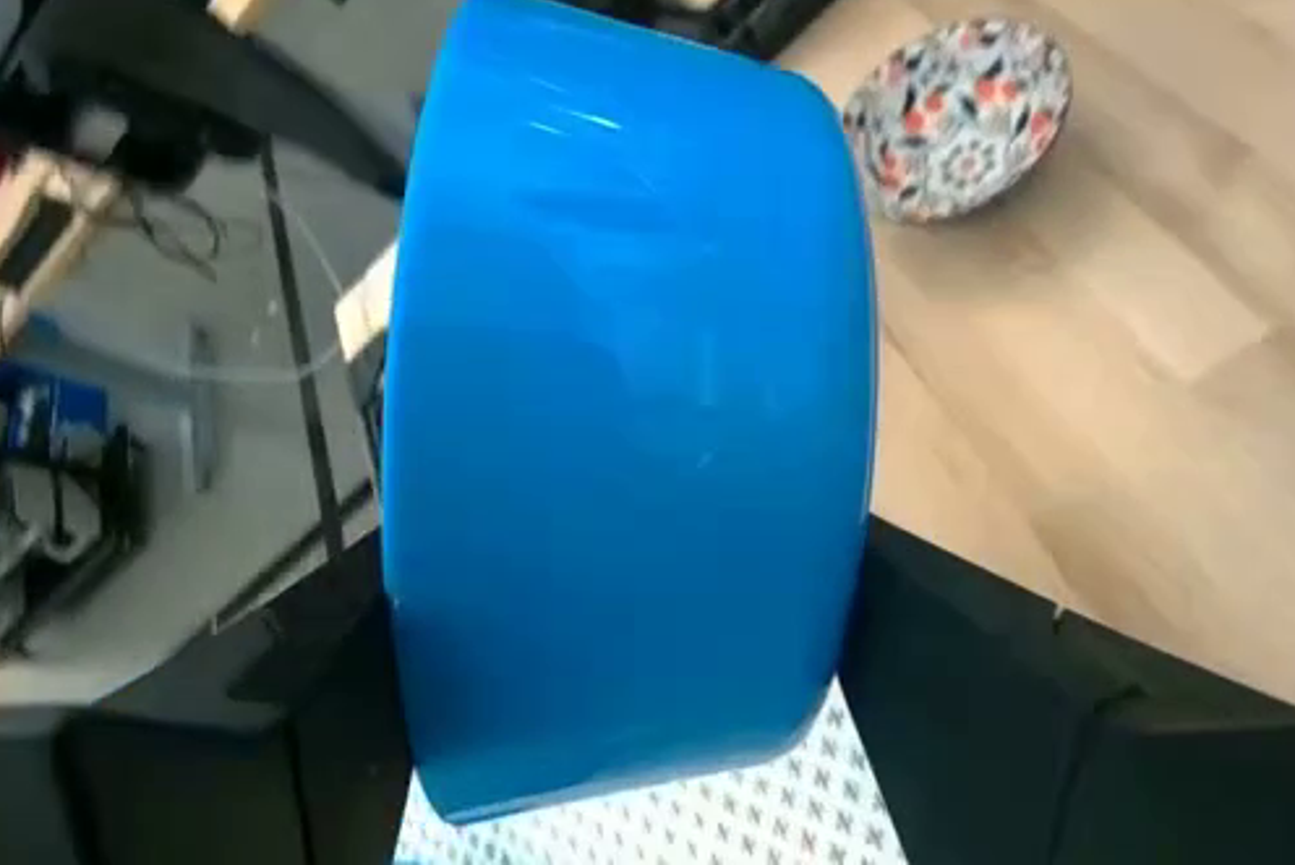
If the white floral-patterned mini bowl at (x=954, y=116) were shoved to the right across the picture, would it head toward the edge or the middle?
The edge
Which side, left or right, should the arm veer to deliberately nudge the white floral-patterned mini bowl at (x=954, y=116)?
Right
